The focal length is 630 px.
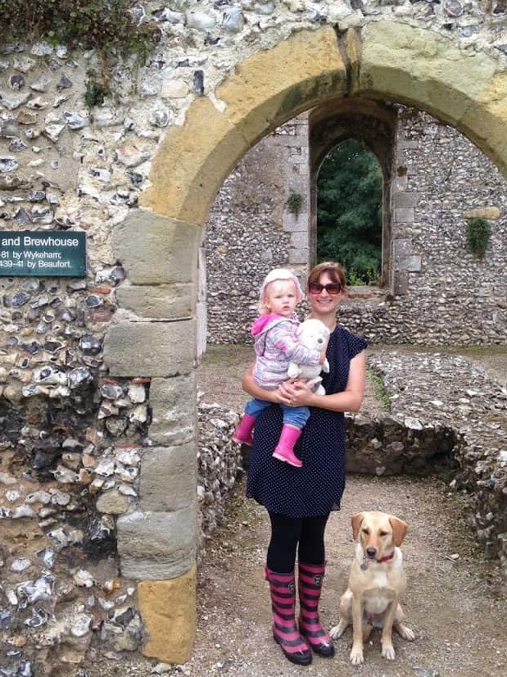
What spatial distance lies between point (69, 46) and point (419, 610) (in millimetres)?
3466

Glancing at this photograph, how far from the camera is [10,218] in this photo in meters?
2.88

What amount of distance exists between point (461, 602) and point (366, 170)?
15.8m

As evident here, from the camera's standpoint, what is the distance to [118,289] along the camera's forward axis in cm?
288

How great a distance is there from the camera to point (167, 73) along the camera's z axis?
2.80m

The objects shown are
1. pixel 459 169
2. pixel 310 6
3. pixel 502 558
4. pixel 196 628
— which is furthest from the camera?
pixel 459 169

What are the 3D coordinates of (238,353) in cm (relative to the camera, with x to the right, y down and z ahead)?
(-25, 26, 1077)

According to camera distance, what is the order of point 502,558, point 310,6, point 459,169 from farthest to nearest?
point 459,169
point 502,558
point 310,6

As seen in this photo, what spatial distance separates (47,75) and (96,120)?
0.31m

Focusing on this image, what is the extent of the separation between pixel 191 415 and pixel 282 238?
337 inches

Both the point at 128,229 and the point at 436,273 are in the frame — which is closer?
the point at 128,229

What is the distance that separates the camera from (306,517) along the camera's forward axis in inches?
115

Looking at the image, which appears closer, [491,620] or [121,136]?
[121,136]

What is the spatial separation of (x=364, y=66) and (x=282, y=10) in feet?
1.46

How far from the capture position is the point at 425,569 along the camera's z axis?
163 inches

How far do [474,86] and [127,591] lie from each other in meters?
2.80

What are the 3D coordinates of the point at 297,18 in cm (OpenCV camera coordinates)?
(20, -143, 276)

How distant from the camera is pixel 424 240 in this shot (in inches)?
443

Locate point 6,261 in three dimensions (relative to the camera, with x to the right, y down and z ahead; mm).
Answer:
(-1145, -355, 2876)

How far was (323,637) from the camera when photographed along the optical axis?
314 centimetres

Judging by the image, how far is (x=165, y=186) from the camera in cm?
283

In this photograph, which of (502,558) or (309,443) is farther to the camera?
(502,558)

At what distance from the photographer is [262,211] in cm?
1127
